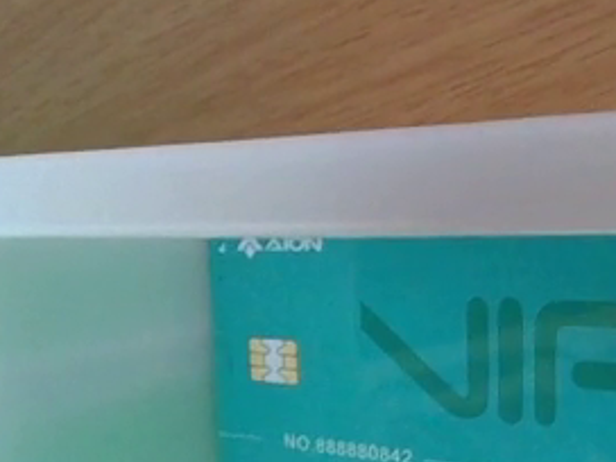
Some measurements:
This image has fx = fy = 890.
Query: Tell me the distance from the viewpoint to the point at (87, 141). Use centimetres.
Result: 22.0
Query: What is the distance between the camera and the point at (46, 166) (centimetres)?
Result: 11.1
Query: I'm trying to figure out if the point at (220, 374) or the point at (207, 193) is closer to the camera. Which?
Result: point at (207, 193)
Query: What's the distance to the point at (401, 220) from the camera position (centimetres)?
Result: 8.4
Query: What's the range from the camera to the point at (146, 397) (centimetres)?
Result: 16.1
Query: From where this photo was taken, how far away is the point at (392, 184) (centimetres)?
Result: 8.4
